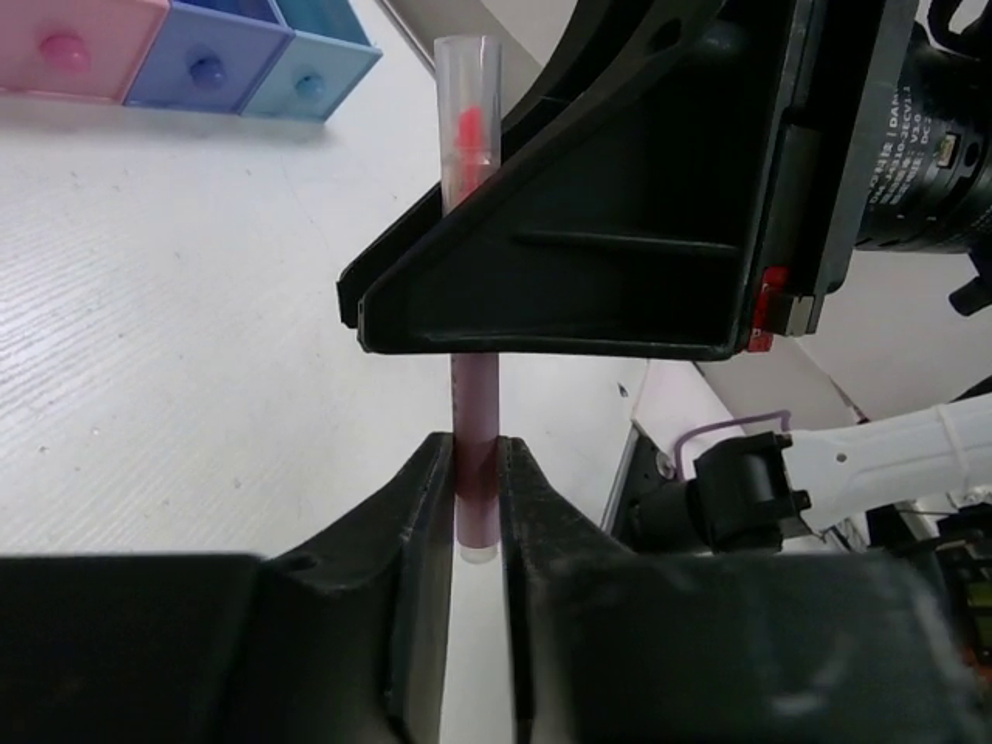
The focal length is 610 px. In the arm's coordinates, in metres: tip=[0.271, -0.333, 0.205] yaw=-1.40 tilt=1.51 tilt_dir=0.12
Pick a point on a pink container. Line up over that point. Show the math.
Pink container: at (64, 47)
Going straight down, the gripper lands at: (186, 598)
Offset right in the picture: about -0.137 m
Offset up in the picture: about 0.217 m
Picture right, in the arm's axes = (cos(yaw), sin(yaw)) = (cos(-1.40), sin(-1.40)) = (0.170, -0.985)
Picture up, in the arm's axes = (-sin(yaw), cos(yaw)) = (0.985, 0.170)
Move = offset right * picture right + offset up * picture up = -0.137 * (0.170, -0.985) + 0.217 * (0.985, 0.170) = (0.190, 0.172) m
Target = tip + move = (0.271, -0.333) + (0.190, 0.172) = (0.461, -0.161) m
Distance to move = sqrt(0.190^2 + 0.172^2) = 0.256 m
Lined up before the move (within 0.02 m)? 0.256 >= 0.02, so no
